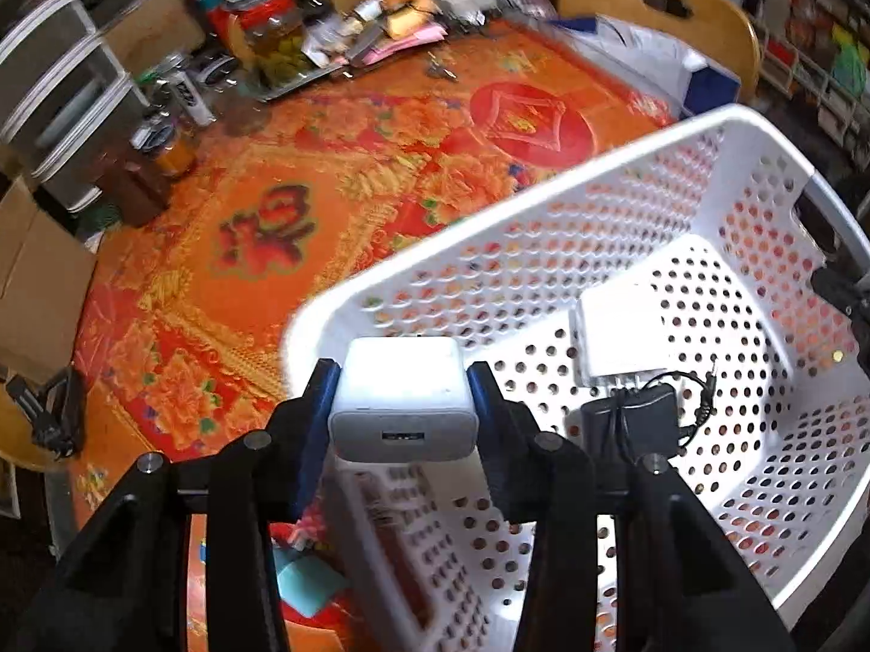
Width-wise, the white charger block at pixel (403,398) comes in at 4 cm.
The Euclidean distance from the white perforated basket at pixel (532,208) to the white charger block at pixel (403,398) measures 10 cm.
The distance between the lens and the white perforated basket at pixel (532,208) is 15 cm.
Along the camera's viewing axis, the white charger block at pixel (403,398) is 10 cm out.
